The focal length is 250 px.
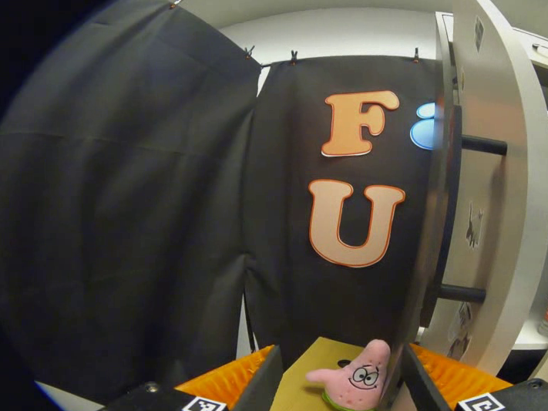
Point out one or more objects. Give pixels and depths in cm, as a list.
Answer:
- pink starfish plush toy [353, 385]: 36.9 cm
- white shelf [527, 338]: 17.7 cm

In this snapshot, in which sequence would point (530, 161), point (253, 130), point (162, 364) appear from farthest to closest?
point (253, 130) → point (162, 364) → point (530, 161)

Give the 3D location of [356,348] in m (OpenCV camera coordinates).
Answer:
(0.260, 0.569, 0.693)

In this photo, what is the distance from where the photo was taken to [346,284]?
2.576 feet

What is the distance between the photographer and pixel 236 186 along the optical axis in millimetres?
936

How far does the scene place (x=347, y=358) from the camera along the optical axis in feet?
2.077

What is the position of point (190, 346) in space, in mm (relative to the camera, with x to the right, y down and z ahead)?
(-319, 510, 675)

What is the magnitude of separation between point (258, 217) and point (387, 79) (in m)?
0.812

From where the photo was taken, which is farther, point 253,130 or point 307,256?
point 253,130

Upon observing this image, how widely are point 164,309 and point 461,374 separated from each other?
75.3 centimetres

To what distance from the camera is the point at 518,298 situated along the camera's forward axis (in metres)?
0.067

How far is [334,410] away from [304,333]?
46.7 cm

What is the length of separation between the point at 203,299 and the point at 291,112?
87.6 cm

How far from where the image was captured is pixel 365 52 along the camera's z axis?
0.896 m

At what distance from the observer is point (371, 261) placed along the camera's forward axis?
0.754 m

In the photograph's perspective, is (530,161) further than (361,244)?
No

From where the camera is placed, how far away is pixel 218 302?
79.8 cm

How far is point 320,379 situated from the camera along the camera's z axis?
42.7 cm
